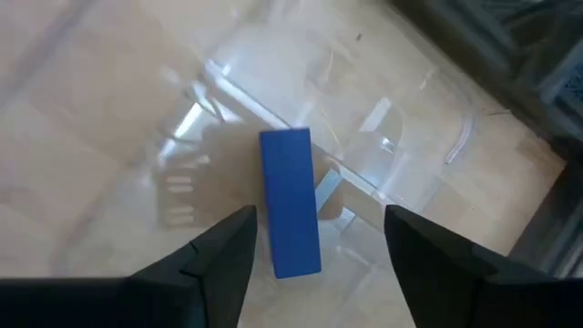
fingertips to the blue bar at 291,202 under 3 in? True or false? true
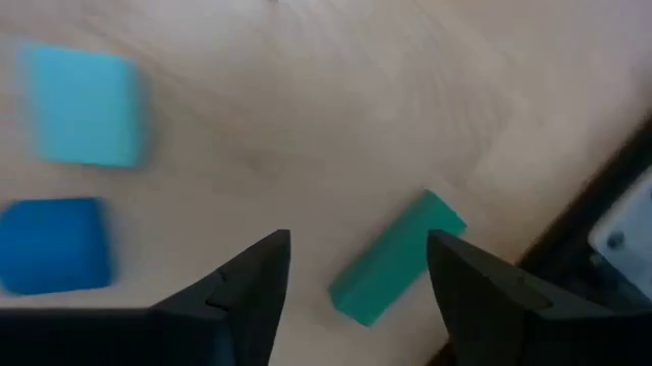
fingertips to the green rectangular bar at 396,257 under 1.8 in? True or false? false
